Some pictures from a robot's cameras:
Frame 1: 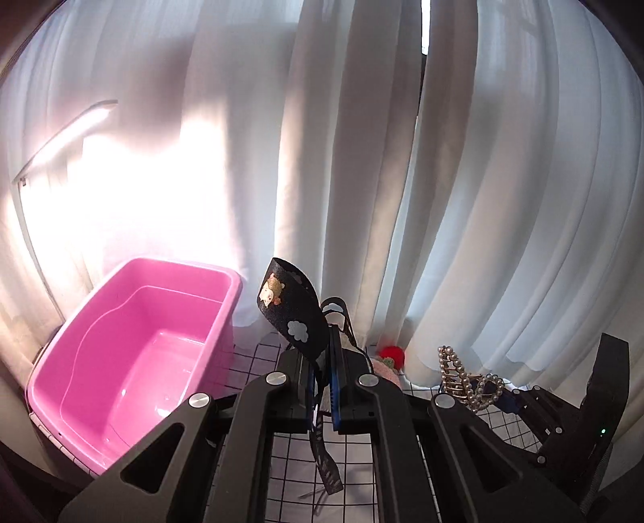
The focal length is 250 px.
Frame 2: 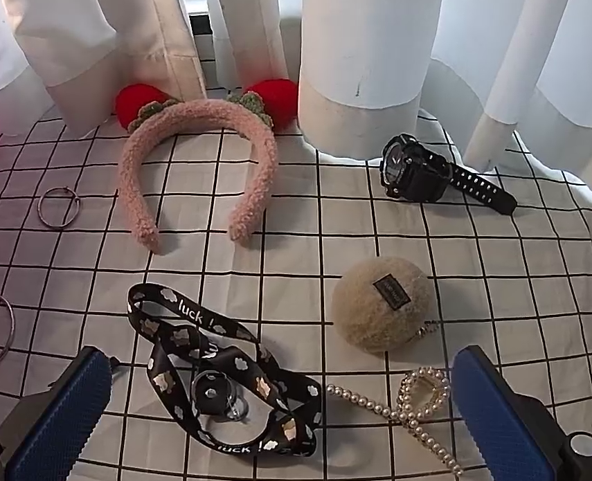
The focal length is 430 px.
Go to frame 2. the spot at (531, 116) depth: 37.8 centimetres
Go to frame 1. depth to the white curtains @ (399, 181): 30.1 centimetres
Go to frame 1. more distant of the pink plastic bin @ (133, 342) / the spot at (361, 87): the pink plastic bin @ (133, 342)
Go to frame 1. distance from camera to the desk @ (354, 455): 32.6 centimetres
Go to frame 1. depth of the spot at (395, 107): 25.8 centimetres
